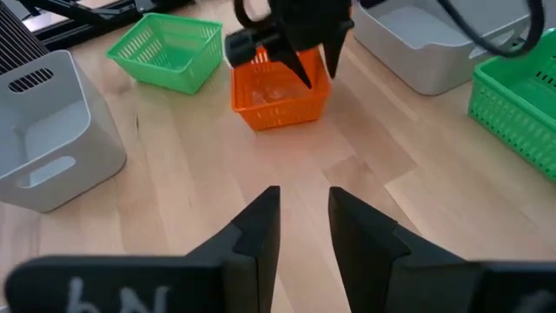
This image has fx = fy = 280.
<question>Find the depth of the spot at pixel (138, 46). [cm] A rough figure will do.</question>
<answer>It's about 45 centimeters away.</answer>
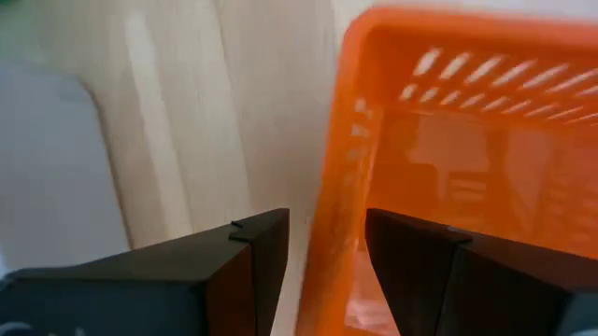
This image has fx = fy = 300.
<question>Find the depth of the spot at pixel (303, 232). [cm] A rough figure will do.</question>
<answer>It's about 13 centimeters away.</answer>
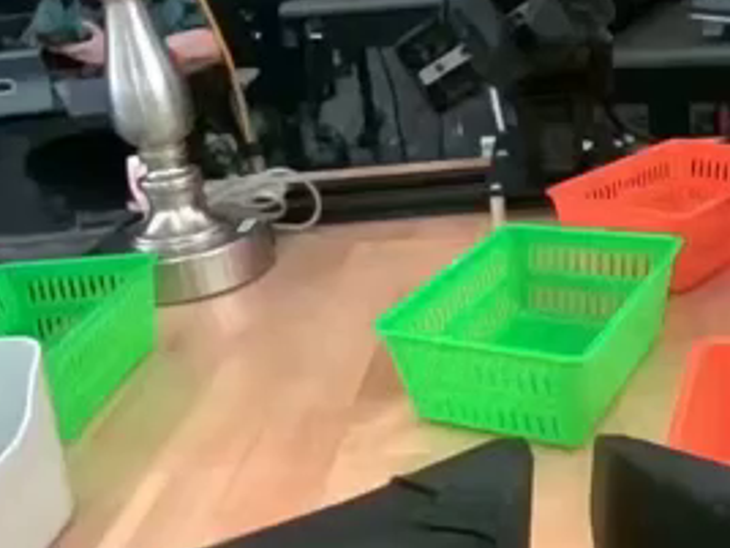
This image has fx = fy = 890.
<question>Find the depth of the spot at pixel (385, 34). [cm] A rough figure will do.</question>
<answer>It's about 116 centimeters away.</answer>
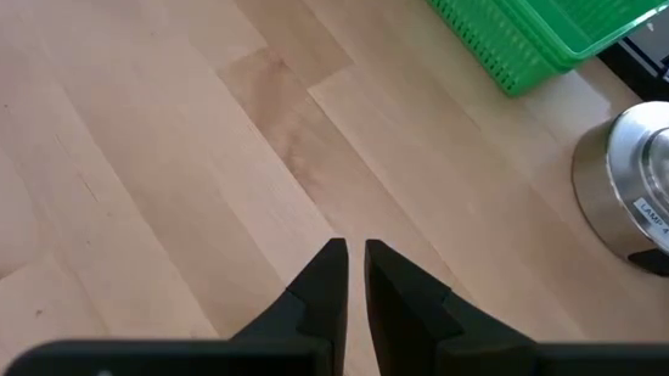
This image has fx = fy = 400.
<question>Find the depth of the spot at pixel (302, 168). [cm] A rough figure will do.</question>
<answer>It's about 26 centimeters away.</answer>
